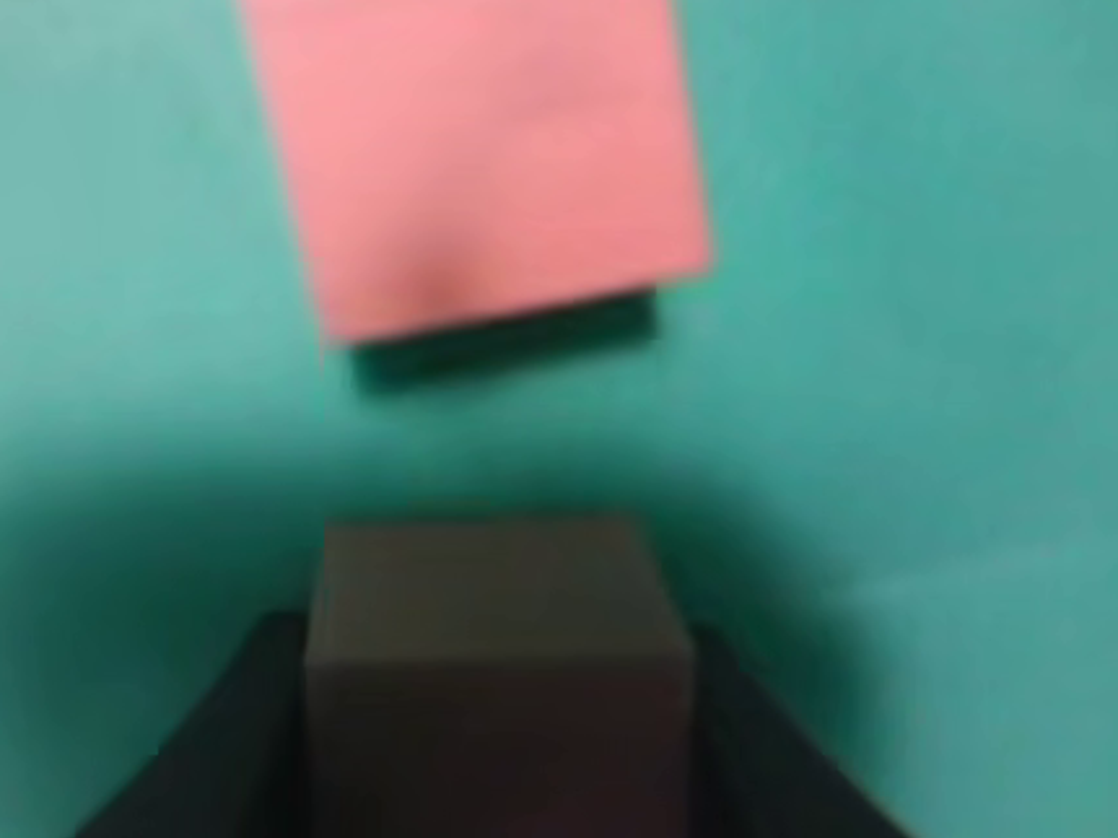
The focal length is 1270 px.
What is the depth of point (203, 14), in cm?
11.4
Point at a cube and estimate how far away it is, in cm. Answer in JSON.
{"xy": [499, 665], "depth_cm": 10.0}
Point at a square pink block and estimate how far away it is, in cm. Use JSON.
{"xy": [470, 63], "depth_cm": 9.2}
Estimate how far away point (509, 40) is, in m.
0.09
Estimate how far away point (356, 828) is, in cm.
10.1
